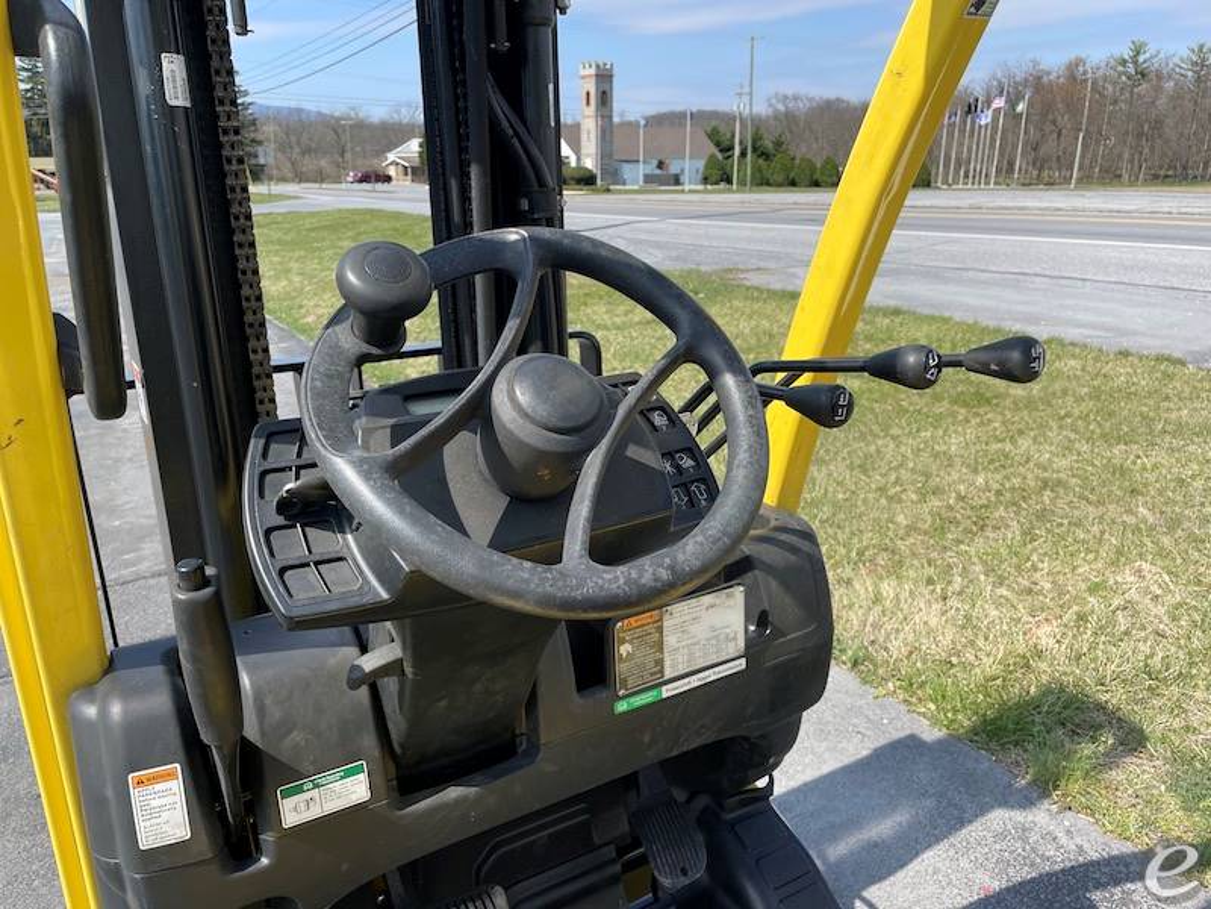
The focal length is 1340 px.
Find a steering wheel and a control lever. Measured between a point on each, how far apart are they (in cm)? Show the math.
Steering wheel: pixel (468, 555), depth ≈ 84.2 cm
Control lever: pixel (209, 677), depth ≈ 92.7 cm
Gap across the image ≈ 20.9 cm
Depth gap = 92.7 - 84.2 = 8.5 cm
Distance = √(gap across the image² + depth gap²) = √(20.9² + 8.5²) = 22.6 cm
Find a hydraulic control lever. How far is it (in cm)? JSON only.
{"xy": [1004, 359], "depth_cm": 116.7}
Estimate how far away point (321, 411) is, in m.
0.894
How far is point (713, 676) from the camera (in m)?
1.179
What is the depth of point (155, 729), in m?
0.985
